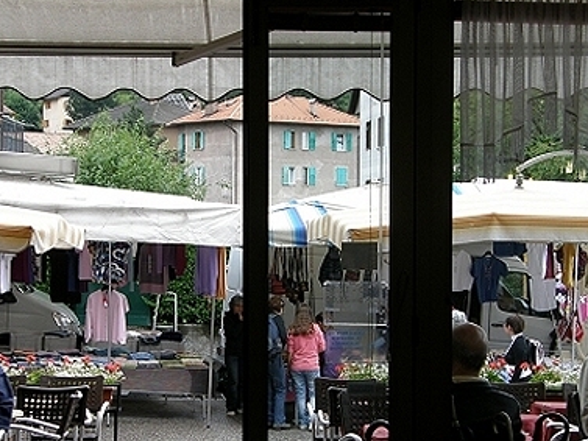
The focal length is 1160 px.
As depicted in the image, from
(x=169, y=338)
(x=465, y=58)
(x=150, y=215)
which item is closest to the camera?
(x=465, y=58)

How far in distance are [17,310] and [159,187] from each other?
48.6 feet

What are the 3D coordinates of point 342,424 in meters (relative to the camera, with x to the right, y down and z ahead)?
(0.20, 0.86, 4.85)

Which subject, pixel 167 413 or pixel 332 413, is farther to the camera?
pixel 167 413

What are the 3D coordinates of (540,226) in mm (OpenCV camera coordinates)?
(1585, 41, 7531)

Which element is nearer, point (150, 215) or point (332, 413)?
point (332, 413)

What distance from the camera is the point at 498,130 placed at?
4.43 meters

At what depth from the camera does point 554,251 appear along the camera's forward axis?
11485mm

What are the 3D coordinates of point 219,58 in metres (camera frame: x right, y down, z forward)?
(-0.43, -0.93, 6.69)

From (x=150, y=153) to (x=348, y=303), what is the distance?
89.2 feet

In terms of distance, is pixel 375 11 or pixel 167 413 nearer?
pixel 375 11

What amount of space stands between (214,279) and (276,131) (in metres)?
7.98

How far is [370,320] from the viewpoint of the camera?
4557 millimetres

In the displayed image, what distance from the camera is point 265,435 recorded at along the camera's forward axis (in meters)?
4.49

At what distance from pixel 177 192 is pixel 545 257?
65.5 feet

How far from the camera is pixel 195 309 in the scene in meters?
23.0

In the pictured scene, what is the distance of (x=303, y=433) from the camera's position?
4.67m

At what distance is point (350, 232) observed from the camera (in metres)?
4.64

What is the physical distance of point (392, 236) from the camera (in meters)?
4.50

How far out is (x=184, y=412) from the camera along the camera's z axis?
13.8m

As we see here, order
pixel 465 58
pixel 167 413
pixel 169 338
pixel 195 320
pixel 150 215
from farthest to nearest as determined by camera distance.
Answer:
pixel 195 320, pixel 169 338, pixel 167 413, pixel 150 215, pixel 465 58

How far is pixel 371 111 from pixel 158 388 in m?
7.62

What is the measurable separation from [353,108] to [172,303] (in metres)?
18.1
